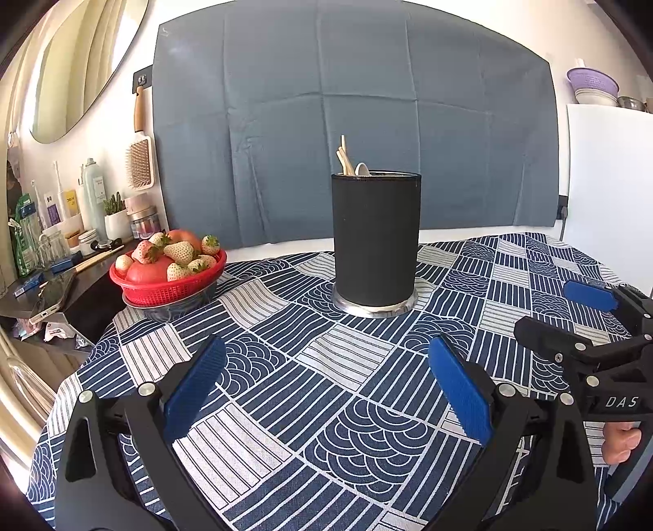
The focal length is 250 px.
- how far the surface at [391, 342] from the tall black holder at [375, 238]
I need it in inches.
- 4 inches
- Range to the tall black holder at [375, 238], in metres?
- 0.26 metres
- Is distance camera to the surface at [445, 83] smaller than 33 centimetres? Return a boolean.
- false
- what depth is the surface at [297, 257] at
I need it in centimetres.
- 46 centimetres
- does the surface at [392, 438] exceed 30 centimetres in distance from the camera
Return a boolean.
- false
